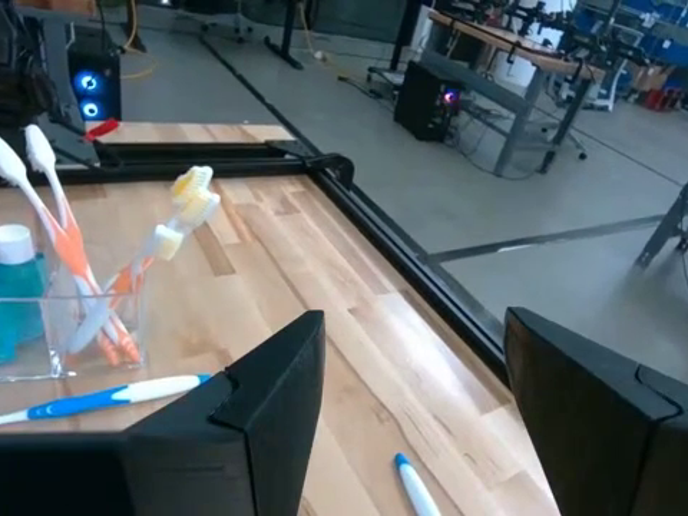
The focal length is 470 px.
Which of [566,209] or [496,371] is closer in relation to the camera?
[496,371]

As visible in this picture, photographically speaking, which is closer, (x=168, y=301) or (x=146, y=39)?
(x=168, y=301)

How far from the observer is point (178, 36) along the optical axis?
173.40 inches

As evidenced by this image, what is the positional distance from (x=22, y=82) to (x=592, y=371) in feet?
1.845

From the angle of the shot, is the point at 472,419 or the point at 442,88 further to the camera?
the point at 442,88

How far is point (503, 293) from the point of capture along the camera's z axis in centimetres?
212.8

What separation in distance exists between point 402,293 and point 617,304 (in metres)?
2.177

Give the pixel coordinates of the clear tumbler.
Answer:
(23,323)

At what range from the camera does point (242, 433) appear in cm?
6.0

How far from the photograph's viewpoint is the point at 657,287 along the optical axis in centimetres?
247.8

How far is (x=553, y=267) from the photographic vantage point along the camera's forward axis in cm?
243.2

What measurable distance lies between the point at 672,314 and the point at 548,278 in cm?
68.8

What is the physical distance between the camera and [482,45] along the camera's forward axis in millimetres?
3545

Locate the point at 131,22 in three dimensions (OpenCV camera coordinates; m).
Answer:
(-1.723, -1.920, 3.881)

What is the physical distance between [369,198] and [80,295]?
2.329m

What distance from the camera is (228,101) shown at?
3.310m

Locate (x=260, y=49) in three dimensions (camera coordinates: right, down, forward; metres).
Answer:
(-0.838, -2.113, 4.758)

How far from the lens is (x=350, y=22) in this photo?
5.367 meters
